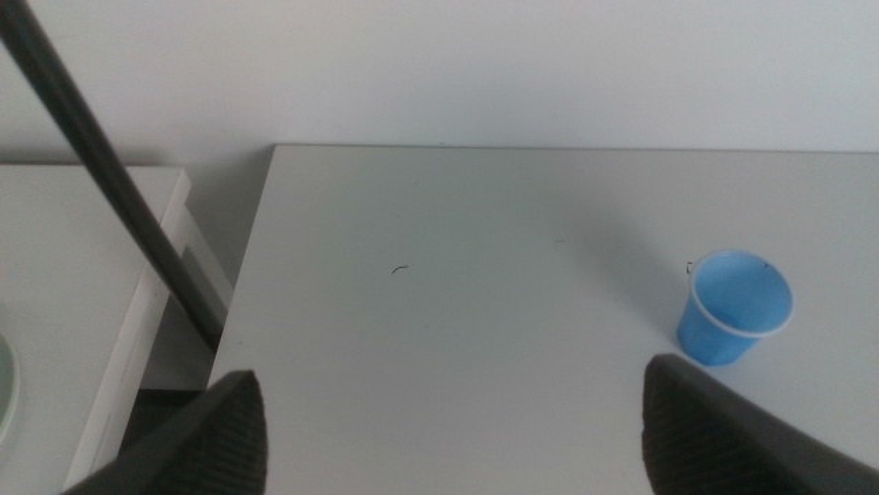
(1) Can you estimate how wide the cup actually is in centimetres?
Solution: Around 9.1 cm
(2) Depth to the white shelf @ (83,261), please. [centimetres]
Solution: Around 57.6 cm
(3) Camera distance of the cup in centimetres?
Solution: Around 48.2 cm
